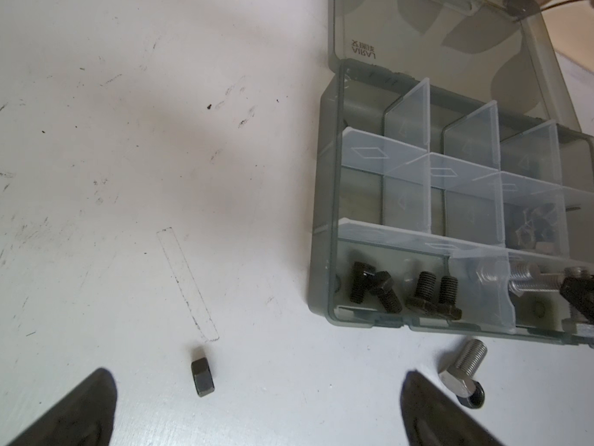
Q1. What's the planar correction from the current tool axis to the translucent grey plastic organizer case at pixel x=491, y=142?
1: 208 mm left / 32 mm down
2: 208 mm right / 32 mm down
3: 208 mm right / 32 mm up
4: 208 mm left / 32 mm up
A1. 3: 208 mm right / 32 mm up

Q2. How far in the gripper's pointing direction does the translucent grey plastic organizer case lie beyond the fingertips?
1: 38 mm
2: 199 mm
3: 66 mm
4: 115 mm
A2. 2: 199 mm

